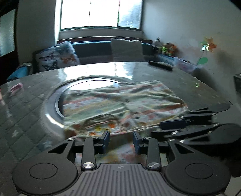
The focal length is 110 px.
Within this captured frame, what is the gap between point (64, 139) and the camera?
18.0cm

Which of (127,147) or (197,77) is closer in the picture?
(127,147)

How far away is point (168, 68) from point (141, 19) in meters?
2.704

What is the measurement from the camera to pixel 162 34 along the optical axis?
189.5 centimetres

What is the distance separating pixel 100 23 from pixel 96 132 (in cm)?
278.9

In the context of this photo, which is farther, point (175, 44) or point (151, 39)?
point (151, 39)

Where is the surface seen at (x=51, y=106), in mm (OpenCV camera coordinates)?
(-190, 3, 259)

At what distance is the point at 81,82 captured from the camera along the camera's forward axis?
0.383m

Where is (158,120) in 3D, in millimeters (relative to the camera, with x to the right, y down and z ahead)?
(80, 32, 233)

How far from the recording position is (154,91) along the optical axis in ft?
1.140

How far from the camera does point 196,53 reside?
1.351m

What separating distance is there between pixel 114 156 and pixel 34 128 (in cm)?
18.9

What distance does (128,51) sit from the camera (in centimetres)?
176.9

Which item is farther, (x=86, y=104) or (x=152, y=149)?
(x=86, y=104)

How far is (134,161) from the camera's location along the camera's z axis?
5.71 inches

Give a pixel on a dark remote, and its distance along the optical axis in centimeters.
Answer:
[159,65], 63.6 centimeters

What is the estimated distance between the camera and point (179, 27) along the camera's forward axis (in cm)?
144.8

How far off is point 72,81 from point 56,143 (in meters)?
0.279
